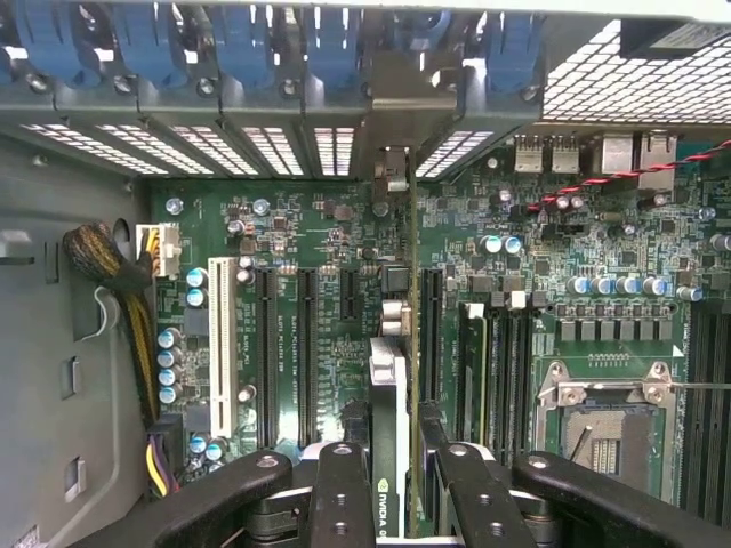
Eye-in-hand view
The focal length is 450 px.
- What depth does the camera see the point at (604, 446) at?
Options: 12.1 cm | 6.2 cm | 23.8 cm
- 23.8 cm
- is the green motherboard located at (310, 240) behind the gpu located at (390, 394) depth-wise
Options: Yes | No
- Yes
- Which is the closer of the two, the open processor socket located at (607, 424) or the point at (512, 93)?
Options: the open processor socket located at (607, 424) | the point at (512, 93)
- the point at (512, 93)
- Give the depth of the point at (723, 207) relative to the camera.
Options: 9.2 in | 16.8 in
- 9.2 in
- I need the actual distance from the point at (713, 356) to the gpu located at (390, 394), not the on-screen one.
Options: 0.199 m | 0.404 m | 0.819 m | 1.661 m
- 0.199 m
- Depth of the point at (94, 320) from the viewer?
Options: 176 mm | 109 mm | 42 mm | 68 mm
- 176 mm
